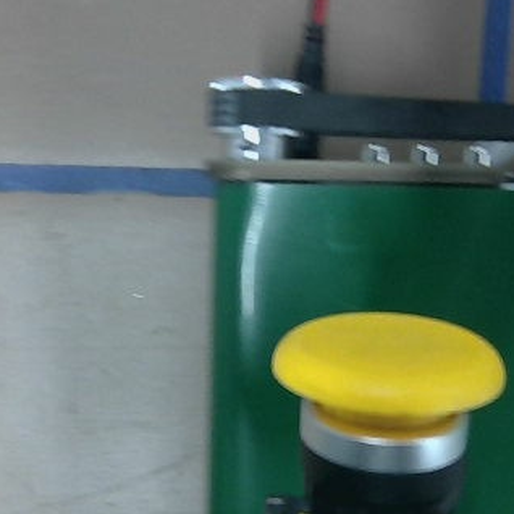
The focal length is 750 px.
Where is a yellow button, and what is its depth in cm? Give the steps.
Pixel: (374, 367)
Opposite edges: (273, 369), (503, 369)
Span in pixels = 503 - 273 = 230 px
Physical span ≈ 4.0 cm
Distance = focal length * physical span / span in pixels = 750 * 4.0 / 230 = 13.0 cm
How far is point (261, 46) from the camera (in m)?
0.253
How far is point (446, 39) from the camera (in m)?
0.257
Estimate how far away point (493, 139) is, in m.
0.218
